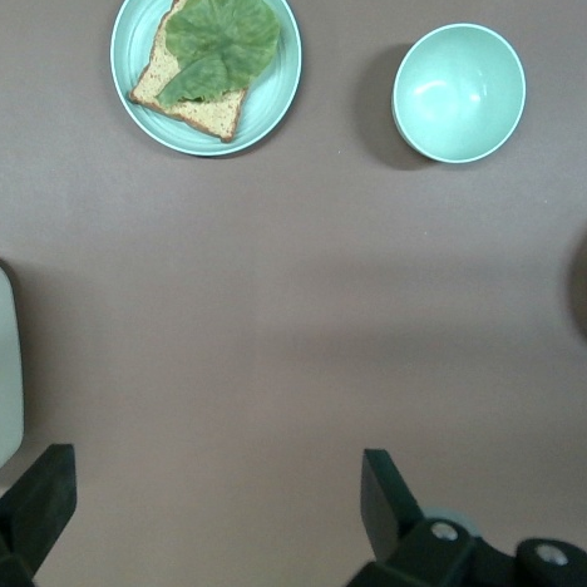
Can you tell me if the green bowl at (459, 85) is right or left of the blue plate at (269, 98) in this shot?
=> right
If the fingers spread to 20 centimeters, is the green bowl at (459, 85) narrow enough for them? True or false?
=> true
